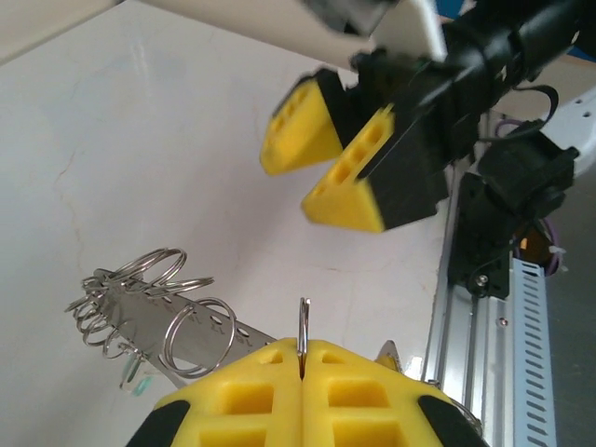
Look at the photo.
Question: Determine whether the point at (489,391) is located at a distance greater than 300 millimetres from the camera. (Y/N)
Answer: Y

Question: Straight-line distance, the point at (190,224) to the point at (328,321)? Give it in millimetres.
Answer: 193 millimetres

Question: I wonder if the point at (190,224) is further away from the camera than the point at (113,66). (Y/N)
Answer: N

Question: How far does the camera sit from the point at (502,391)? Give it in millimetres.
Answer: 357 millimetres

